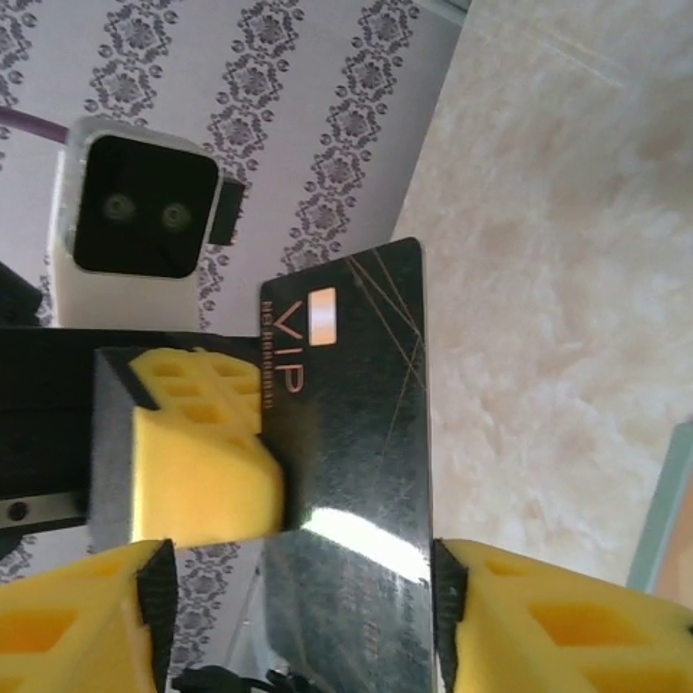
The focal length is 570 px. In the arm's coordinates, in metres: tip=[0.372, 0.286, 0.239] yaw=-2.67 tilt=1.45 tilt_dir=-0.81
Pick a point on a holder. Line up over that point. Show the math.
Holder: at (664, 498)
Going straight down, the gripper lands at: (391, 583)
Error right in the picture ≈ -0.065 m, after correcting for the viewing angle (in raw pixels, the point is right of the landing spot)
Error up in the picture ≈ 0.102 m
Picture right, in the arm's axes = (cos(yaw), sin(yaw)) = (cos(-2.67), sin(-2.67)) = (-0.891, -0.454)
Picture up, in the arm's axes = (-sin(yaw), cos(yaw)) = (0.454, -0.891)
Move = error right · picture right + error up · picture up = -0.065 · (-0.891, -0.454) + 0.102 · (0.454, -0.891) = (0.104, -0.061) m
Target = tip + move = (0.372, 0.286) + (0.104, -0.061) = (0.476, 0.225) m
Distance to move = √(0.104² + (-0.061)²) = 0.121 m
Already lined up (within 0.02 m)? 0.121 ≥ 0.02, so no
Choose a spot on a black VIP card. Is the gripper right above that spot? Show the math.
Black VIP card: at (351, 419)
Going straight down, the gripper lands at: (391, 583)
Error right in the picture ≈ 0.009 m, after correcting for the viewing angle (in raw pixels, the point is left of the landing spot)
Error up in the picture ≈ 0.027 m
Picture right, in the arm's axes = (cos(yaw), sin(yaw)) = (cos(-2.67), sin(-2.67)) = (-0.891, -0.454)
Picture up, in the arm's axes = (-sin(yaw), cos(yaw)) = (0.454, -0.891)
Move = error right · picture right + error up · picture up = 0.009 · (-0.891, -0.454) + 0.027 · (0.454, -0.891) = (0.004, -0.028) m
Target = tip + move = (0.372, 0.286) + (0.004, -0.028) = (0.376, 0.258) m
Distance to move = √(0.004² + (-0.028)²) = 0.028 m
Lined up (within 0.02 m)? 0.028 ≥ 0.02, so no
